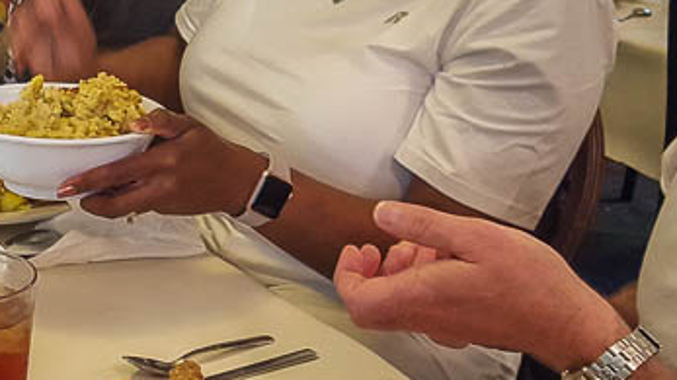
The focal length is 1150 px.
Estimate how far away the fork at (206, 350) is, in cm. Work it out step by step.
Edge pixels: (127, 364), (274, 341)
Real span ≈ 14.9 cm
Span in pixels = √((274 - 127)² + (364 - 341)²) = 149 px
Depth = focal length · real span / span in pixels = 1150 · 14.9 / 149 = 115.0 cm
